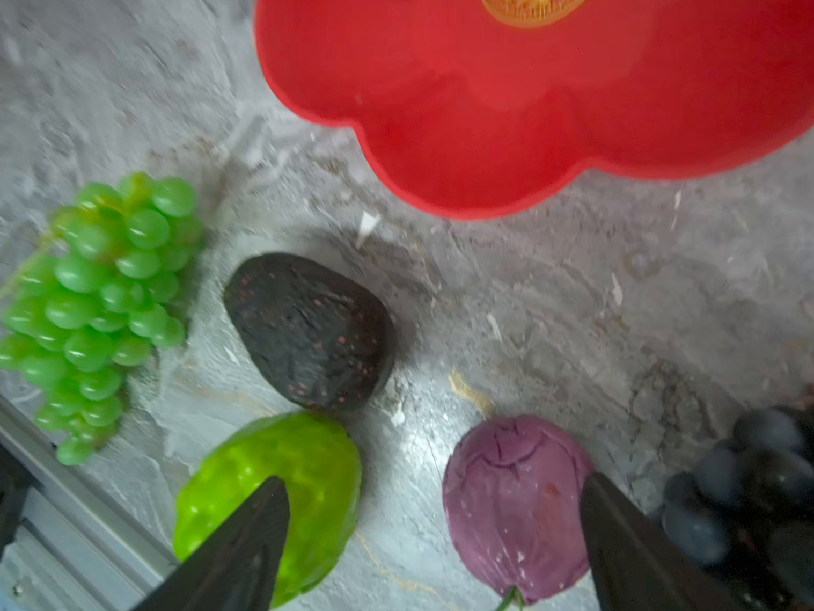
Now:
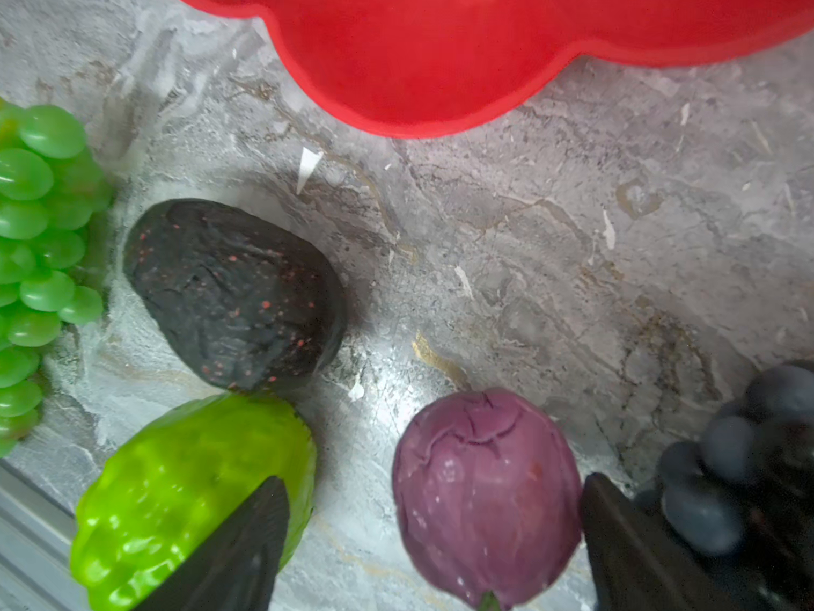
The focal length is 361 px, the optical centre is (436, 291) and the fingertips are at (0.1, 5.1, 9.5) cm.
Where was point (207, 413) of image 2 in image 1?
[282, 426]
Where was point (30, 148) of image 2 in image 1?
[158, 210]
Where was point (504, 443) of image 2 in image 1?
[524, 467]
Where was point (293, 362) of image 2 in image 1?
[358, 386]
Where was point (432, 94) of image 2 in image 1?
[476, 187]
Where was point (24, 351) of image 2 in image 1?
[117, 370]
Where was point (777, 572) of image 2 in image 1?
[759, 582]
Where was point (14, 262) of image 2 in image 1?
[132, 296]
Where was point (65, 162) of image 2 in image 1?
[179, 219]
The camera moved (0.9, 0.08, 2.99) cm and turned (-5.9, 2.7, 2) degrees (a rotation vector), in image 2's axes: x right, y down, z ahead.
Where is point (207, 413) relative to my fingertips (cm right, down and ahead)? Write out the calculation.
Same point in image 1: (282, 426)
Lens distortion: small
Without the rotation = (282, 426) rotated by (5.9, -2.7, -2) degrees = (271, 393)
Parallax in x = 271 − 207 = 64 px
Pixels from centre = 271 − 436 = -165 px
Depth = (focal length × move right − pixels from centre × move ahead) / parallax = (361 × 0.9 − (-165) × 2.99) / 64 = (324.9 − (-493.35)) / 64 = 818.25 / 64 = 12.8 cm
Right of the camera ≈ -8.1 cm
Down from the camera ≈ 4.0 cm
From the fingertips = (right, down, depth) − fingertips = (-8.1, 4.0, 12.8) − (0.1, 5.1, 9.5) = (-8.2, -1.1, 3.3) cm
Between the fingers? no
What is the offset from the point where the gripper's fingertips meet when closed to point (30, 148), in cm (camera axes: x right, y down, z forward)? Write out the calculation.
Same point in image 1: (158, 210)
Lens distortion: small
Without the rotation = (158, 210) rotated by (5.9, -2.7, -2) degrees = (118, 177)
Parallax in x = 118 − 30 = 88 px
Pixels from centre = 118 − 436 = -318 px
Depth = (focal length × move right − pixels from centre × move ahead) / parallax = (361 × 0.9 − (-318) × 2.99) / 88 = (324.9 − (-950.82)) / 88 = 1275.72 / 88 = 14.5 cm
Right of the camera ≈ -16.4 cm
Down from the camera ≈ -5.4 cm
From the fingertips = (right, down, depth) − fingertips = (-16.4, -5.4, 14.5) − (0.1, 5.1, 9.5) = (-16.5, -10.5, 5.0) cm
Between the fingers? no
